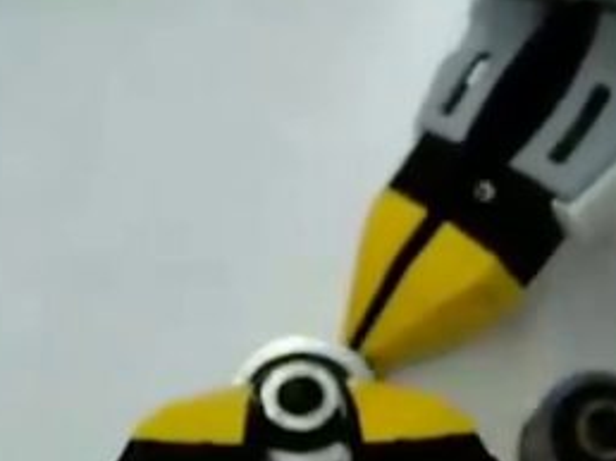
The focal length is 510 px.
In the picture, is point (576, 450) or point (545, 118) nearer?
point (576, 450)

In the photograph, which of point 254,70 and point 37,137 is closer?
point 37,137

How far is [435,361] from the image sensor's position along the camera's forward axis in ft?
0.51

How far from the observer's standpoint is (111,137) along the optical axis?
247 millimetres

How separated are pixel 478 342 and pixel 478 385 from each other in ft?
0.05

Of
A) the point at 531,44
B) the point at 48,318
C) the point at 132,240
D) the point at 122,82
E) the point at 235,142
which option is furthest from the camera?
the point at 122,82

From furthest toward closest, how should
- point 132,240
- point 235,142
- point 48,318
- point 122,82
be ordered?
point 122,82 → point 235,142 → point 132,240 → point 48,318

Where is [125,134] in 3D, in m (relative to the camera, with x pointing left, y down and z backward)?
(0.095, -0.048, -0.248)

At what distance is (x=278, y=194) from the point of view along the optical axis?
0.21 metres

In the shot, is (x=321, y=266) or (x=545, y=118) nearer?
(x=545, y=118)

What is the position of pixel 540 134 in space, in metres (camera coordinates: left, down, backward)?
(-0.063, -0.024, -0.125)

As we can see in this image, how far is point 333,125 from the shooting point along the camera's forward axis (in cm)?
24.6

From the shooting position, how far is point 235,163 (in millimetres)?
228

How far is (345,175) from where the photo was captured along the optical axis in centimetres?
22.0

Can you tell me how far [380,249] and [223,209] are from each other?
0.08m

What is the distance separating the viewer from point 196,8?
0.37m

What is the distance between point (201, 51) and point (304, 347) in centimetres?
23.7

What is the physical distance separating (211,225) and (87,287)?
0.182 feet

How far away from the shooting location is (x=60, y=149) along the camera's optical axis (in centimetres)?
24.1

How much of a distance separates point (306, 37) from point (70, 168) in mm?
179

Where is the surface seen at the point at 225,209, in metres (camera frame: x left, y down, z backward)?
(0.034, -0.009, -0.207)

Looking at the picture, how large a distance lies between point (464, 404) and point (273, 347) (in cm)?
6.1

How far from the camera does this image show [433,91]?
0.522 ft
